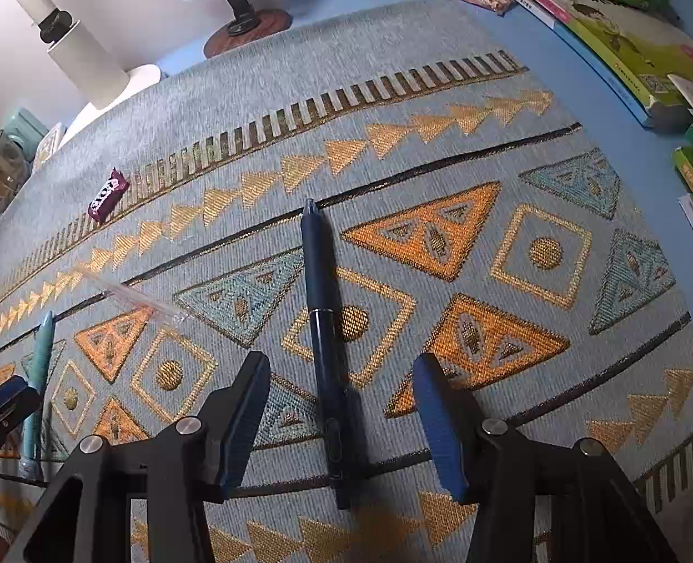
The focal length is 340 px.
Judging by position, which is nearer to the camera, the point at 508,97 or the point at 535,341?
the point at 535,341

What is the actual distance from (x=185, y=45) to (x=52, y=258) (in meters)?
0.271

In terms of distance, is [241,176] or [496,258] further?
[241,176]

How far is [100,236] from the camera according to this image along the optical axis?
0.677ft

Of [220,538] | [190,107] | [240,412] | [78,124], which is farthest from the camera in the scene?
[78,124]

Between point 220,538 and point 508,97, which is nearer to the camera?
point 220,538

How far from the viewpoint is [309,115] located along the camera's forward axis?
0.647 feet

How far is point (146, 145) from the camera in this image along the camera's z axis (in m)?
0.209

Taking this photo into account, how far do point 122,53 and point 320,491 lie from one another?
0.456 m

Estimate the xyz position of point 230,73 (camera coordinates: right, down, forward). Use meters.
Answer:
(-0.094, -0.169, 0.229)

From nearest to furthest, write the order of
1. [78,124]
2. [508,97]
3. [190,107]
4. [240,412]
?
1. [240,412]
2. [508,97]
3. [190,107]
4. [78,124]

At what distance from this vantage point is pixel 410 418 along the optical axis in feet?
0.432

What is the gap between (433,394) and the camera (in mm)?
95

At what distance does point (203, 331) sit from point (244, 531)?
0.340ft

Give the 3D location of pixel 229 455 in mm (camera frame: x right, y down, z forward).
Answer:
(-28, 42, 71)

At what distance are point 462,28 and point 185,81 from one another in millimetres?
233

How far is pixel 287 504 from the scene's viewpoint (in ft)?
0.417

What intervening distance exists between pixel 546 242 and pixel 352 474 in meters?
0.137

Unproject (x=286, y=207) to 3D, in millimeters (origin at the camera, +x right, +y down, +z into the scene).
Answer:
(-32, -39, 178)

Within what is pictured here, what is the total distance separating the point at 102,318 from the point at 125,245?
0.052m

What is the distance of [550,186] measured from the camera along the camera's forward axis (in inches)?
5.99

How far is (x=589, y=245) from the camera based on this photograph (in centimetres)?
13.8

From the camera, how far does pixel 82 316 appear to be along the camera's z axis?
186mm
